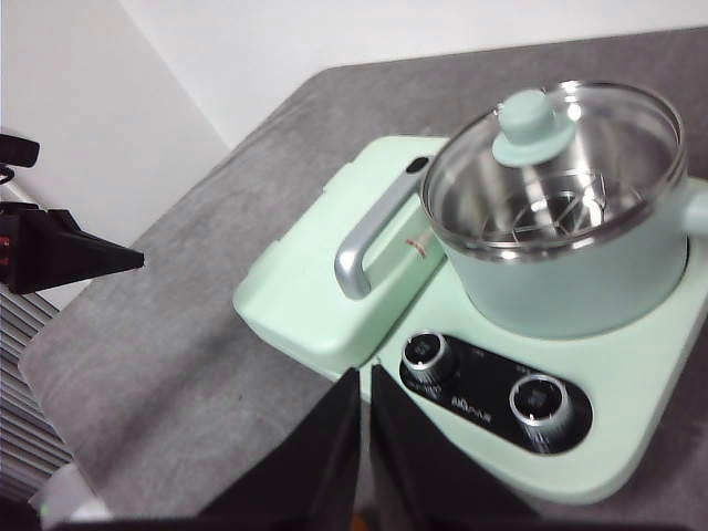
Give the depth of the point at column 685, row 235 relative to the camera. Answer in cm.
Answer: ~29.2 cm.
Find the distance between the lid at column 552, row 155 and the camera. Answer in cm.
Answer: ~28.7 cm.
Check the photo: how much farther is the point at column 81, row 18 than the point at column 549, row 304 in cm?
Answer: ~95.5 cm.
farther from camera: the point at column 662, row 458 or the point at column 334, row 58?
Answer: The point at column 334, row 58.
Given 10 cm, is the point at column 488, row 284 nearer the camera than that? Reply YES or NO.
Answer: NO.
